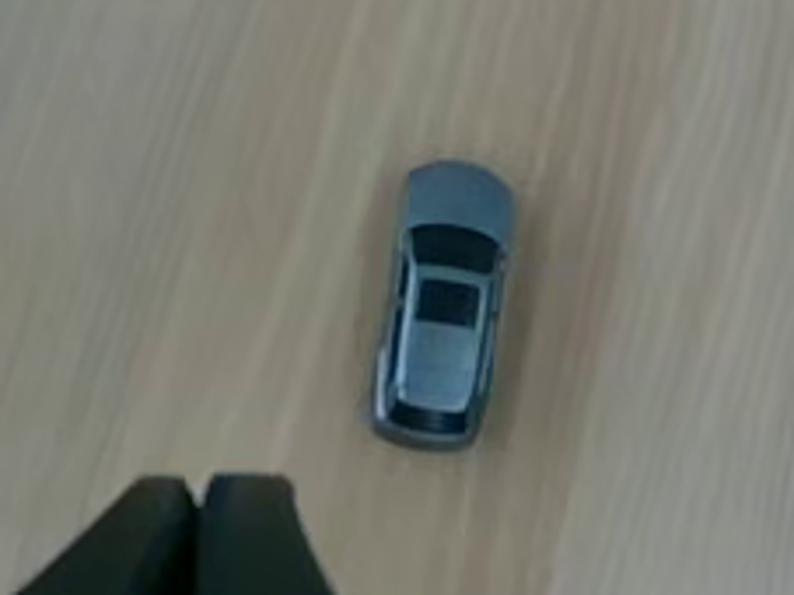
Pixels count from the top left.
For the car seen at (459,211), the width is 26 mm.
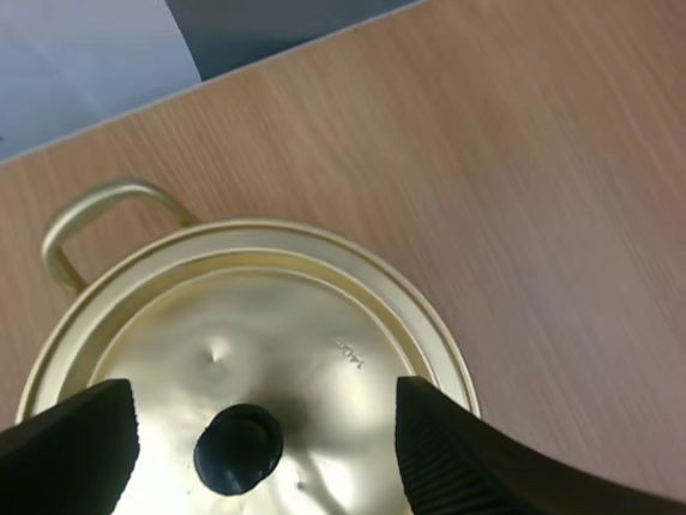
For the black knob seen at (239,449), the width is 25 mm.
